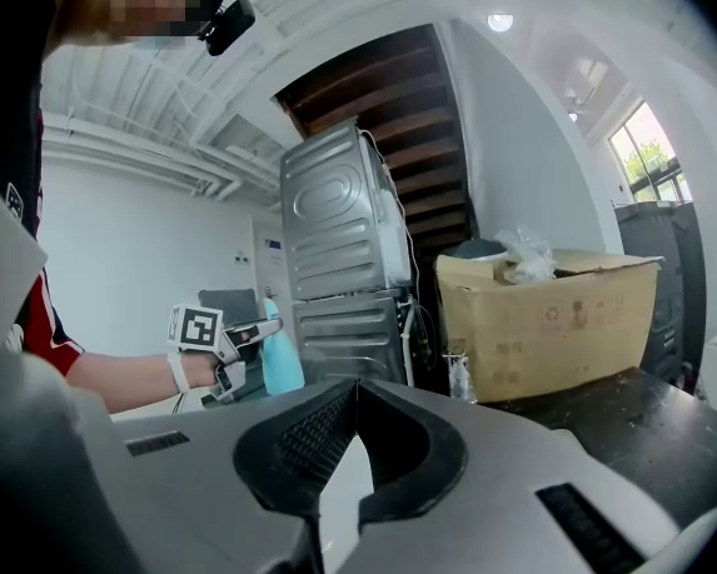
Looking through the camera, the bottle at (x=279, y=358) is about 0.35 m away.
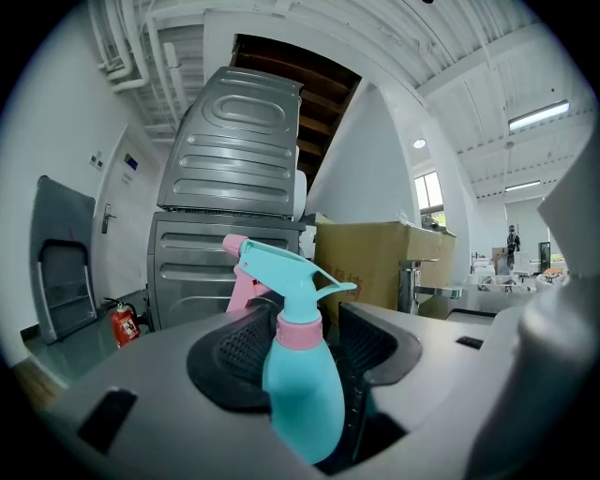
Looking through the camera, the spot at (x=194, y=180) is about 0.38 m away.
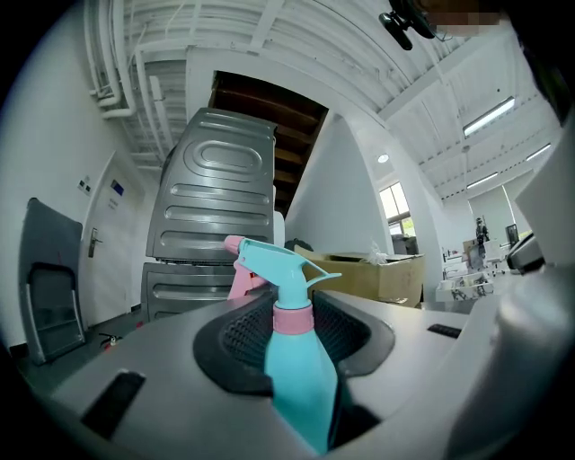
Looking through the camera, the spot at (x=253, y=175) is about 0.58 m away.
